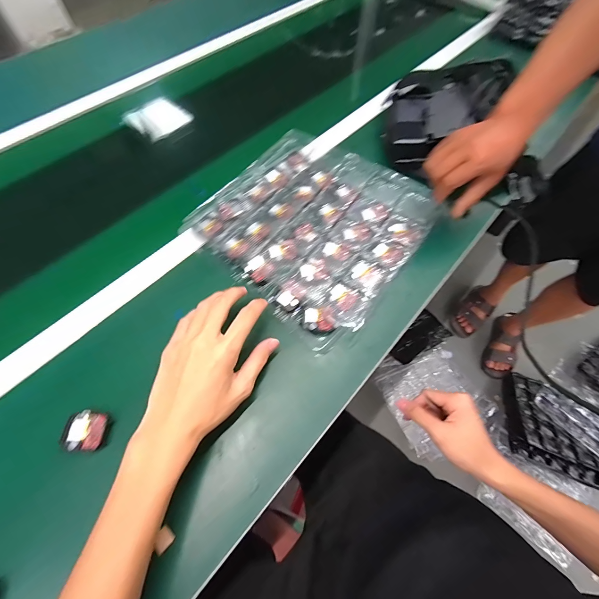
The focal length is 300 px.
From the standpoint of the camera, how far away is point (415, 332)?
110.2 centimetres

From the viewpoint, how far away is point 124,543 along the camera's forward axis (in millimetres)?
234

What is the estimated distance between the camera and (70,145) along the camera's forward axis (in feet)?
3.829

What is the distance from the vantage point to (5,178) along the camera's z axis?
3.340 ft

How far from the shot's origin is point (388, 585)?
0.391 meters

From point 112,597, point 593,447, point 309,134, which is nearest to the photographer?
point 112,597

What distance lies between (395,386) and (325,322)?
764 millimetres

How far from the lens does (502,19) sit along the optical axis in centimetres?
75.4

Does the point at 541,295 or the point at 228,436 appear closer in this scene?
the point at 228,436

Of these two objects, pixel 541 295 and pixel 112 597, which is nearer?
pixel 112 597

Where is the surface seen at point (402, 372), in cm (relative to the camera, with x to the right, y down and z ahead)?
(36.3, 25.8, 105.4)

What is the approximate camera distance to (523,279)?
0.954 metres

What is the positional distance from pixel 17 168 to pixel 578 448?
6.703 feet

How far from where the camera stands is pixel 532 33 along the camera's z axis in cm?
70.9

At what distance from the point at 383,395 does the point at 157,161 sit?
2.482 meters

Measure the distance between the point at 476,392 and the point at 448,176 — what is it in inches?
34.80

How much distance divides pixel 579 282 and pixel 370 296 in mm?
762

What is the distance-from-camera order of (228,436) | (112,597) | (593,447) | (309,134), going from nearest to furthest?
(112,597), (228,436), (593,447), (309,134)

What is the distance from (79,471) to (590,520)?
613 mm

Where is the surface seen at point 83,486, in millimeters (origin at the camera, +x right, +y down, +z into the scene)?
(-277, 239, 381)

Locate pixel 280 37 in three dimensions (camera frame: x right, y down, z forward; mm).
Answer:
(-74, -1032, 1176)

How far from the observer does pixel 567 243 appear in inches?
29.55

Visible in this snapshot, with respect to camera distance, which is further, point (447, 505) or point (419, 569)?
point (447, 505)
